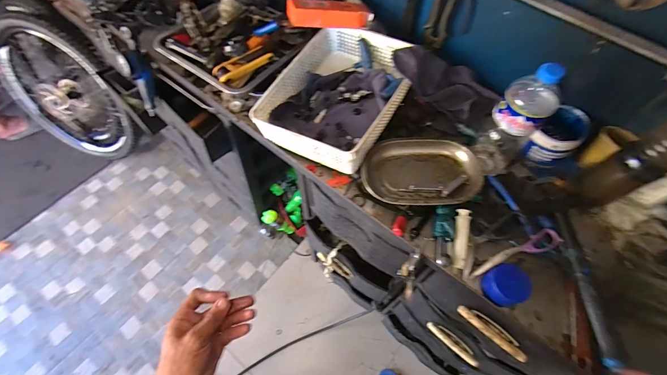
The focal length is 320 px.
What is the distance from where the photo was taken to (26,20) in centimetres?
117.2

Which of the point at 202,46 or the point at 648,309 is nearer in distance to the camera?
the point at 648,309

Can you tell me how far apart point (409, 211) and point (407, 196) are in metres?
0.030

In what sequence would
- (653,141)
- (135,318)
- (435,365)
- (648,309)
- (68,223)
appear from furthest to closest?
(68,223) → (135,318) → (435,365) → (648,309) → (653,141)

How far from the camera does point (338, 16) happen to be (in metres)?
0.696

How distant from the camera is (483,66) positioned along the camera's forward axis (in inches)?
27.46

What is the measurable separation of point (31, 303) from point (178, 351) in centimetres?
142.3

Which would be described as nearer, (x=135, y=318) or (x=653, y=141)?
(x=653, y=141)

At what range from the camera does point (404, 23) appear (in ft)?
2.428

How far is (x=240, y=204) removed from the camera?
4.798 feet

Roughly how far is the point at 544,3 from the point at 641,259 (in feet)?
1.619

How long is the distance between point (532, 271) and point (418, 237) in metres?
0.204

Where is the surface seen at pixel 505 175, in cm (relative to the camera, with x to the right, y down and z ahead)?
(34.8, -2.4, 63.9)

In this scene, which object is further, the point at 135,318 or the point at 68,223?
the point at 68,223

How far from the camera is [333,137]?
0.681 metres

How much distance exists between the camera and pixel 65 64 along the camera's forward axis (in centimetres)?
148.8

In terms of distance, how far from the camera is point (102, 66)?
1.242 meters

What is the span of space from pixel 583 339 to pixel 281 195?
1098 millimetres

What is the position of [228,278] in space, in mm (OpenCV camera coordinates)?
(-459, 399, 1381)

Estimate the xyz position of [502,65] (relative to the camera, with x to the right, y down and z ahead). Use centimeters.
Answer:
(36.0, -26.1, 67.0)

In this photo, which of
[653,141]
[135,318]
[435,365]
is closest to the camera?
[653,141]

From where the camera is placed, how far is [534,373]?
680mm

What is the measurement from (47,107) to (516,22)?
1963 millimetres
